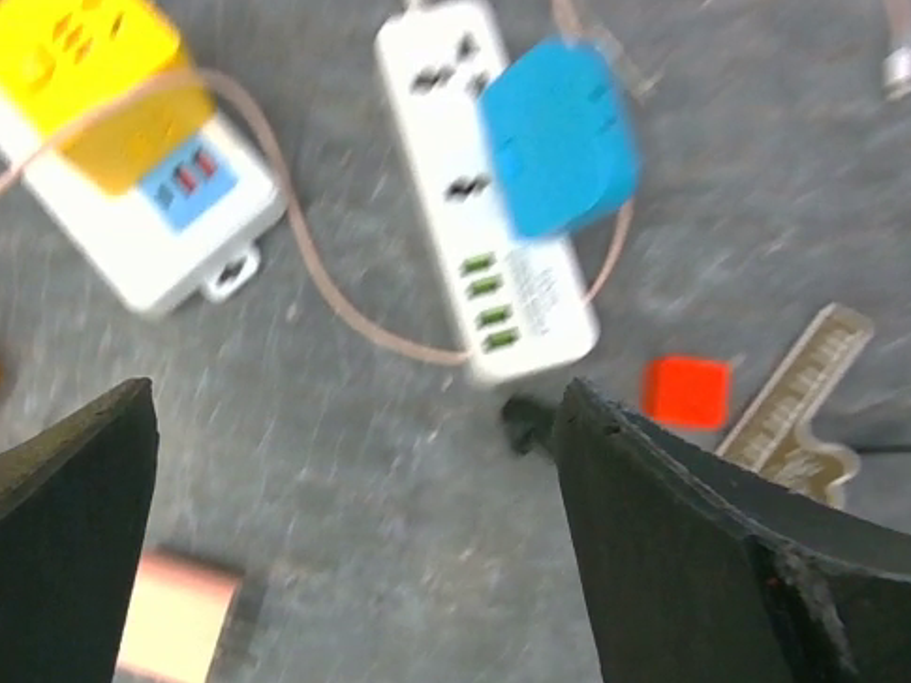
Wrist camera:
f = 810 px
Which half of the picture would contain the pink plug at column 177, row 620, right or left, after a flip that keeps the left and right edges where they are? left
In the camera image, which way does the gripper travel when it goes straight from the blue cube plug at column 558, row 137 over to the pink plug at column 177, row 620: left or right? left
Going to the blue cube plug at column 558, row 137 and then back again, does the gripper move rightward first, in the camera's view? yes
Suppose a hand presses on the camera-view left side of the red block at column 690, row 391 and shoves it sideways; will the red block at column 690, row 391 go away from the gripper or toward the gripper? away from the gripper
